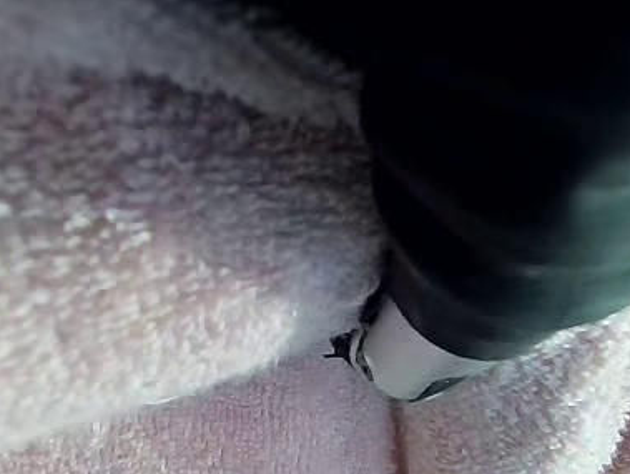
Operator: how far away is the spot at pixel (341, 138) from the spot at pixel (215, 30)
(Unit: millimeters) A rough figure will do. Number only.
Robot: 28
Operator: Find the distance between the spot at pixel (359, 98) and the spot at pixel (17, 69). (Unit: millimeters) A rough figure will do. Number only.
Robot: 58
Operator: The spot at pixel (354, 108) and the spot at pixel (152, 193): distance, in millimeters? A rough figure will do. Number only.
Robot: 39
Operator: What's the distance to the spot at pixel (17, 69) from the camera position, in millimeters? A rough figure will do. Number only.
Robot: 88
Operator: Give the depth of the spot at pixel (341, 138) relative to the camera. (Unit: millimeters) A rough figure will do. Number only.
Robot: 91
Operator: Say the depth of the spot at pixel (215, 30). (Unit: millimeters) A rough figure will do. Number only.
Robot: 89
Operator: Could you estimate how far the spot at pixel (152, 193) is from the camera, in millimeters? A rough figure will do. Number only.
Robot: 91
